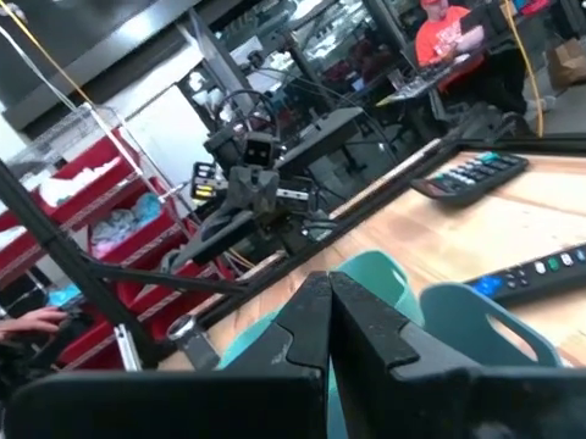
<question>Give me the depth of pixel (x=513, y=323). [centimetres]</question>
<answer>22.8 centimetres.</answer>
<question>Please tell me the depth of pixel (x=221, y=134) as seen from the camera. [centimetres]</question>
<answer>65.2 centimetres.</answer>
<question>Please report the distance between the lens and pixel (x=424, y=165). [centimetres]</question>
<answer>78.1 centimetres.</answer>
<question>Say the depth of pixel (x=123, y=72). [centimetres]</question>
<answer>302.8 centimetres.</answer>
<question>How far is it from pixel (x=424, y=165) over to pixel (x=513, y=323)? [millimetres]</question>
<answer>592 millimetres.</answer>
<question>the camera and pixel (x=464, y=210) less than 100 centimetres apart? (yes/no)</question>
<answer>Yes.</answer>
